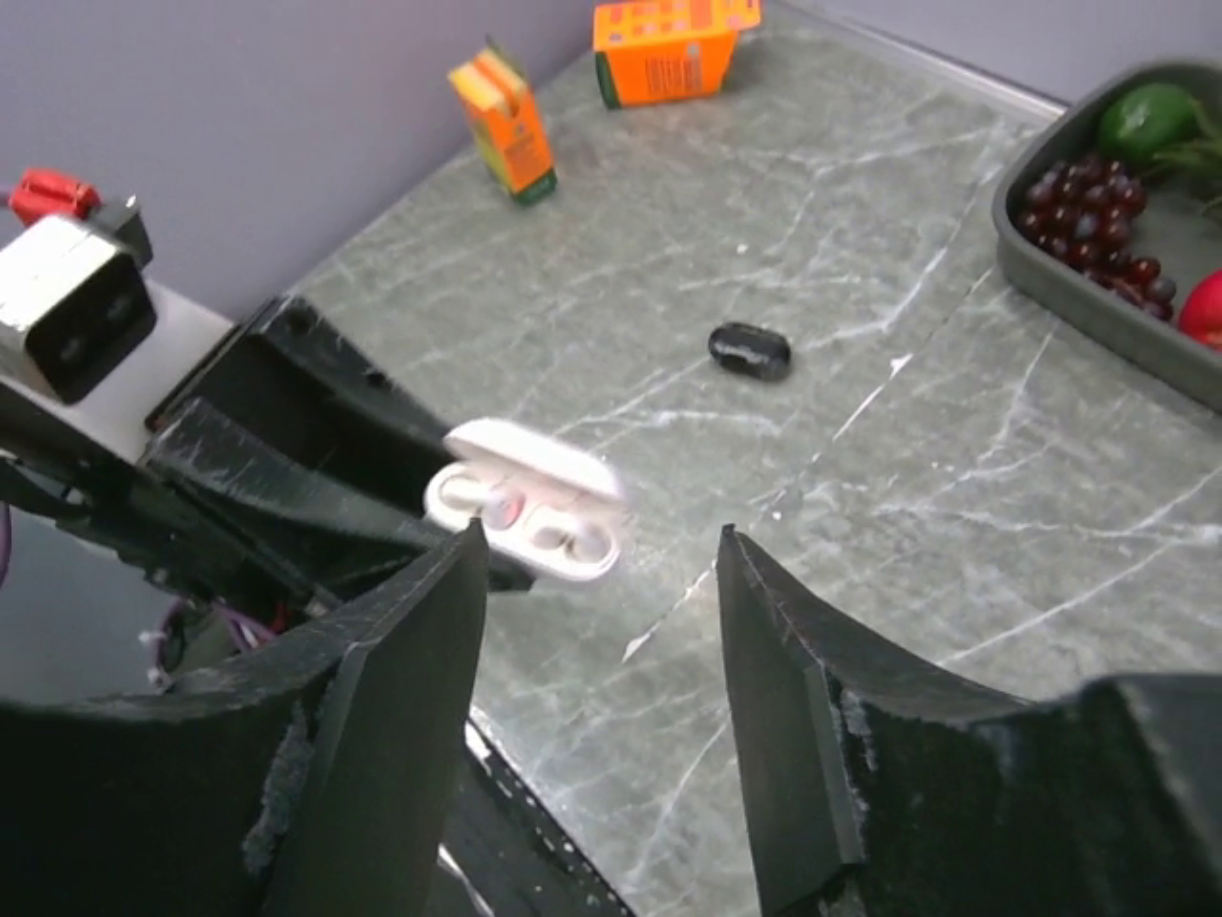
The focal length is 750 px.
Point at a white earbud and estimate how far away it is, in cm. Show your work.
Location: (499, 505)
Edge pixels: (439, 493), (520, 513)
Span in the image = √((520 − 439)² + (513 − 493)²) = 83 px
Physical span ≈ 2.8 cm
Distance from the camera = focal length × physical span ÷ span in the image = 750 × 2.8 ÷ 83 = 25.3 cm
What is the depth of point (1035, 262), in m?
0.55
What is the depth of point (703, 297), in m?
0.65
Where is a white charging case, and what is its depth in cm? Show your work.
Location: (562, 478)
Edge pixels: (508, 557), (555, 440)
Span in the image = √((555 − 508)² + (557 − 440)²) = 126 px
Physical span ≈ 4.0 cm
Distance from the camera = focal length × physical span ÷ span in the image = 750 × 4.0 ÷ 126 = 23.8 cm
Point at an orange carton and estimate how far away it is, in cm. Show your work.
Location: (663, 48)
Edge pixels: (596, 56), (734, 49)
Span in the image = √((734 − 596)² + (56 − 49)²) = 138 px
Physical span ≈ 13.4 cm
Distance from the camera = focal length × physical span ÷ span in the image = 750 × 13.4 ÷ 138 = 72.8 cm
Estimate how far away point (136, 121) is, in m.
0.60
